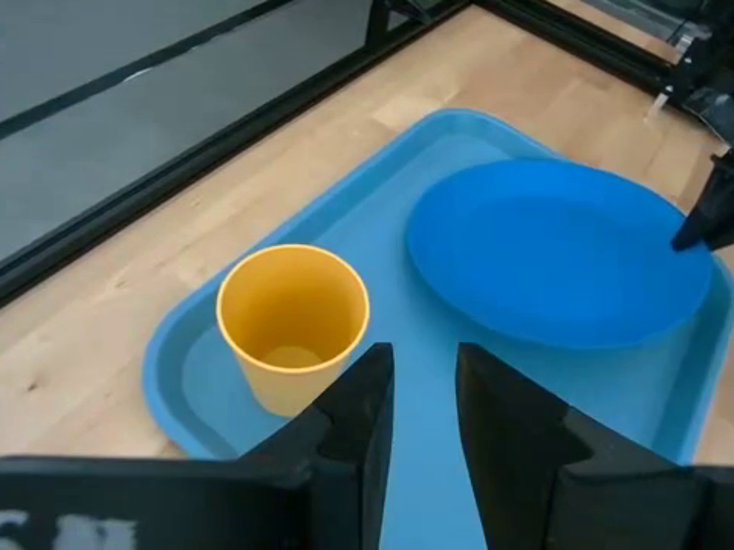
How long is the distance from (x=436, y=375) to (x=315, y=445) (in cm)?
33.1

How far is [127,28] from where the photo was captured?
1.905m

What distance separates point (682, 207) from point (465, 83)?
0.297 m

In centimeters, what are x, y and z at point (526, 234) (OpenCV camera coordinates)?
(15.6, -4.0, 48.1)

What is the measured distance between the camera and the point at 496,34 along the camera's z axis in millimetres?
712

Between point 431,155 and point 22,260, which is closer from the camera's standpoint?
point 22,260

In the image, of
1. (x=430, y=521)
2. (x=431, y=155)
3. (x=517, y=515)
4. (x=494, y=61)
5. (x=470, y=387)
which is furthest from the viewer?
(x=494, y=61)

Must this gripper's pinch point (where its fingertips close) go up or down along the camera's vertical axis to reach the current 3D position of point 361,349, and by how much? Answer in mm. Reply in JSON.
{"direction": "down", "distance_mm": 37}

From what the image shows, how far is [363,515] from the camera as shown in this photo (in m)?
0.061

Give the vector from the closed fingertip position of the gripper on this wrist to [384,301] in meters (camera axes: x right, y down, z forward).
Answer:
(0.002, 0.002, 0.303)

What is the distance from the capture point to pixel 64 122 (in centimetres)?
161.5

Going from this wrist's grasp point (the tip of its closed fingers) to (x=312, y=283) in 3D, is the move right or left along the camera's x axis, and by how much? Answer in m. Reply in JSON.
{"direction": "left", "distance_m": 0.046}

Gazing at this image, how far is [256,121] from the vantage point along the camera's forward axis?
492 millimetres

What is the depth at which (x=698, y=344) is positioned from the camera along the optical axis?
0.440 meters

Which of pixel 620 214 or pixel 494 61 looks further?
pixel 494 61

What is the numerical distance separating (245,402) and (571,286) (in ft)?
0.998

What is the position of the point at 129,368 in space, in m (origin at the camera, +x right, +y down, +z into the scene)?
(-0.166, 0.066, 0.347)

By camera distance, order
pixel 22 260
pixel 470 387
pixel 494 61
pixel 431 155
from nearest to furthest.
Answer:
pixel 470 387 < pixel 22 260 < pixel 431 155 < pixel 494 61

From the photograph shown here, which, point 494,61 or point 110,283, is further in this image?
point 494,61

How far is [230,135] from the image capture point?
0.475 m

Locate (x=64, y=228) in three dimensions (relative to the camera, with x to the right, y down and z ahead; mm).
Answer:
(-239, -37, 395)

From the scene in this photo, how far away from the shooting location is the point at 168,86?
1.796 m

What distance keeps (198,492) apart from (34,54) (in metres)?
2.195

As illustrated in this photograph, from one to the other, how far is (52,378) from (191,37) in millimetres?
1966

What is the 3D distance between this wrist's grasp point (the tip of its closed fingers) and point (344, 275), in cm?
18.5

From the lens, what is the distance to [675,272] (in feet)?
1.459

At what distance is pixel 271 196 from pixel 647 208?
365mm
